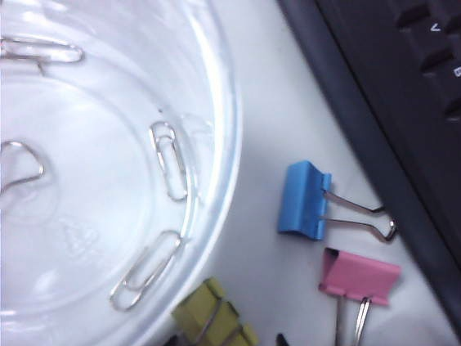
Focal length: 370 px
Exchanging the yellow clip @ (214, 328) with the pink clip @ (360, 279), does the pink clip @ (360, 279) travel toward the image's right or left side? left
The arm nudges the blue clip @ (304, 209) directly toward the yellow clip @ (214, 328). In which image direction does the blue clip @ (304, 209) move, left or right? left
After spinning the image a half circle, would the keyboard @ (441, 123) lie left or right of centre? left
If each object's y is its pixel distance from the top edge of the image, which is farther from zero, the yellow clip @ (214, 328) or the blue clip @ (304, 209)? the yellow clip
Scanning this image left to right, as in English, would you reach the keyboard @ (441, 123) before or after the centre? after
